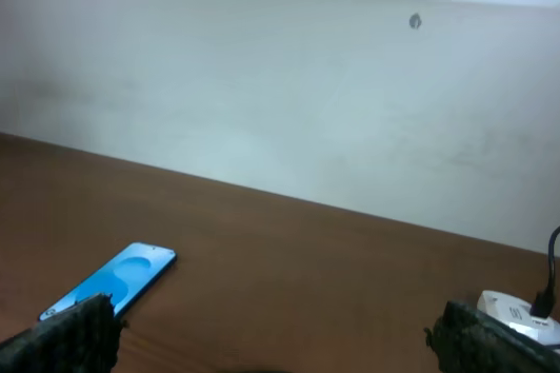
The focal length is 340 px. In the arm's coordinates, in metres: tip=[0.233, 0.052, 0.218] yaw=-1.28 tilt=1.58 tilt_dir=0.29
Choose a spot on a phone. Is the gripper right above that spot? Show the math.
Phone: pixel (125, 277)
Going straight down, the gripper lands: below the image
Offset right in the image ≈ -0.174 m
Offset up in the image ≈ 0.266 m
Image right, in the arm's axes = (cos(yaw), sin(yaw)) = (cos(-1.28), sin(-1.28)) = (0.287, -0.958)
Image up, in the arm's axes = (-sin(yaw), cos(yaw)) = (0.958, 0.287)
Move = offset right · image right + offset up · image up = -0.174 · (0.287, -0.958) + 0.266 · (0.958, 0.287) = (0.205, 0.243) m
Goal = tip + move = (0.233, 0.052) + (0.205, 0.243) = (0.438, 0.295) m
Distance to move = √(0.205² + 0.243²) = 0.318 m
Lined up (within 0.02 m)? 0.318 ≥ 0.02, so no
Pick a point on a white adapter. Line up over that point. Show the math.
White adapter: pixel (501, 306)
Going straight down, the gripper lands: below the image
Offset right in the image ≈ 0.253 m
Offset up in the image ≈ 0.209 m
Image right, in the arm's axes = (cos(yaw), sin(yaw)) = (cos(-1.28), sin(-1.28)) = (0.287, -0.958)
Image up, in the arm's axes = (-sin(yaw), cos(yaw)) = (0.958, 0.287)
Move = offset right · image right + offset up · image up = 0.253 · (0.287, -0.958) + 0.209 · (0.958, 0.287) = (0.273, -0.182) m
Goal = tip + move = (0.233, 0.052) + (0.273, -0.182) = (0.506, -0.130) m
Distance to move = √(0.273² + (-0.182)²) = 0.328 m
Lined up before moving (within 0.02 m)? 0.328 ≥ 0.02, so no
